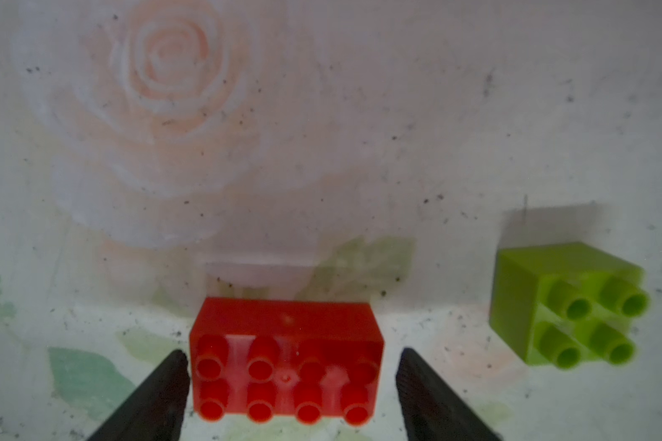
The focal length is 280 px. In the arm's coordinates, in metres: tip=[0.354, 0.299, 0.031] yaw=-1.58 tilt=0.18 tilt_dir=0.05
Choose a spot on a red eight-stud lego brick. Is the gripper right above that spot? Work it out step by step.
Red eight-stud lego brick: pixel (286, 356)
Going straight down, the gripper lands at: (294, 361)
Gap right in the picture ≈ -0.003 m
Gap up in the picture ≈ 0.004 m
Picture right, in the arm's axes = (cos(yaw), sin(yaw)) = (cos(-1.58), sin(-1.58)) = (-0.009, -1.000)
Picture up, in the arm's axes = (-sin(yaw), cos(yaw)) = (1.000, -0.009)
Move = gap right × picture right + gap up × picture up = -0.003 × (-0.009, -1.000) + 0.004 × (1.000, -0.009) = (0.004, 0.003) m
Goal = tip + move = (0.354, 0.299) + (0.004, 0.003) = (0.358, 0.302) m
Distance to move = √(0.004² + 0.003²) = 0.005 m
Lined up (within 0.02 m)? 0.005 < 0.02, so yes
